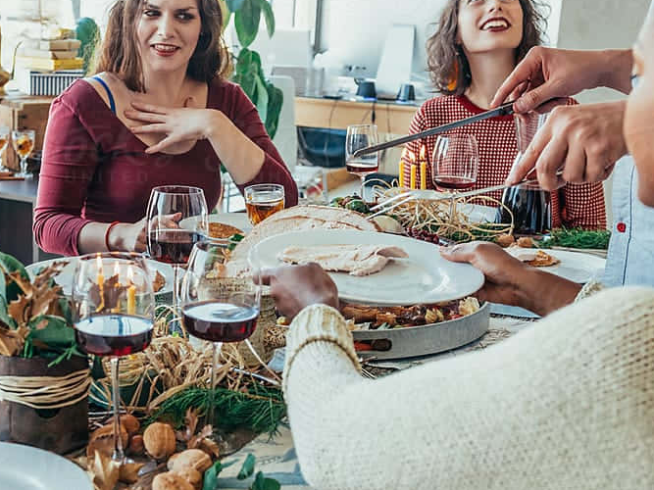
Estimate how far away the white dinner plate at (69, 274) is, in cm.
178.1
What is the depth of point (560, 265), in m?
2.090
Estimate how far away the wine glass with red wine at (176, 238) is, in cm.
161.8
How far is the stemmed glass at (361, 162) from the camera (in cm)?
268.9
